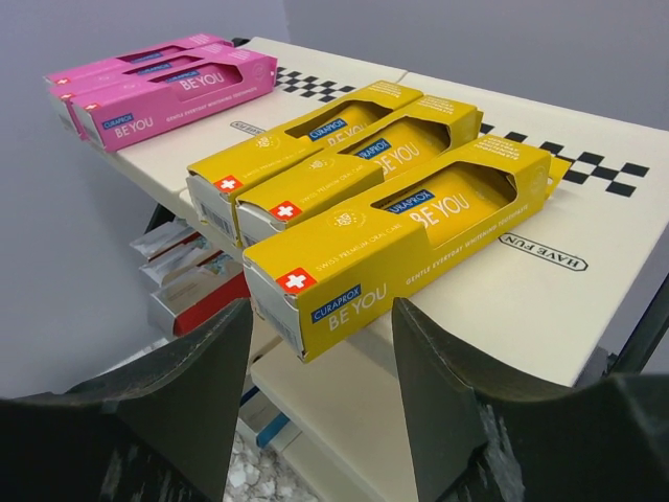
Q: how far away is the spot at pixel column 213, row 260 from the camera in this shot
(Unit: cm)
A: 44.9 cm.
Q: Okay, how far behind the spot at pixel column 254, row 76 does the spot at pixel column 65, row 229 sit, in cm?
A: 20.5 cm.
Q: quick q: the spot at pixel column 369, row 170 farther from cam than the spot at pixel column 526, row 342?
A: Yes.
